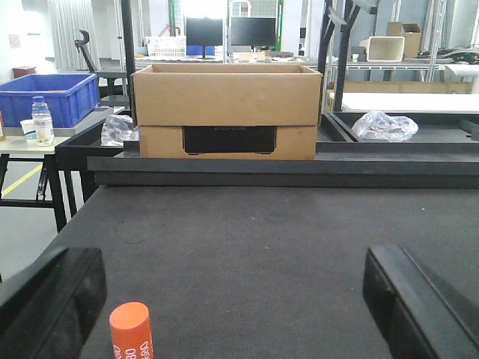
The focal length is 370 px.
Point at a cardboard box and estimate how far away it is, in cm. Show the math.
Location: (228, 102)
Opposite edges: (136, 110), (318, 112)
Size in pixels = √((318 − 136)² + (112 − 110)²) = 182 px
Real size ≈ 45.4 cm
Depth = focal length × real size / size in pixels = 370 × 45.4 / 182 = 92.3 cm
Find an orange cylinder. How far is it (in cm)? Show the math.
Location: (130, 327)
Opposite edges: (112, 333), (150, 329)
Size in pixels = √((150 − 112)² + (333 − 329)²) = 38 px
Real size ≈ 4.3 cm
Depth = focal length × real size / size in pixels = 370 × 4.3 / 38 = 41.9 cm
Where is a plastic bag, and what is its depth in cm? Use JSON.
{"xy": [375, 125], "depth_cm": 170.8}
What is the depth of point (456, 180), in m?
0.970
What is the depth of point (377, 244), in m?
0.696
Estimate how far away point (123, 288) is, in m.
0.610
